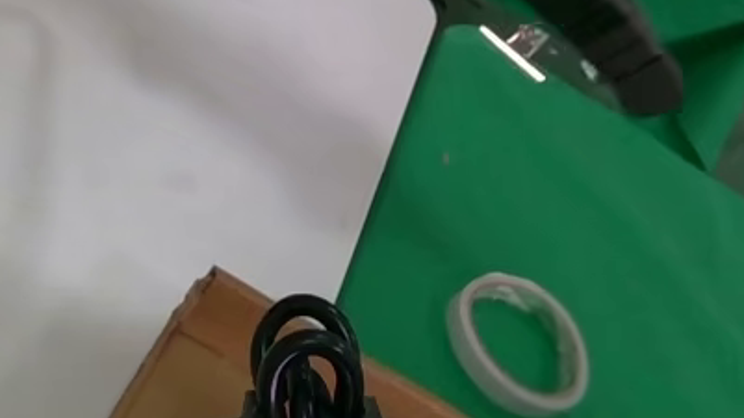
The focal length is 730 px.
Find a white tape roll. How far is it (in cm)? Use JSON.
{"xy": [520, 292], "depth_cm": 47.6}
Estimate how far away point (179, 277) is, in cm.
38.2
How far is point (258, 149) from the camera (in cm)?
46.8
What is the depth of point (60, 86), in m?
0.430
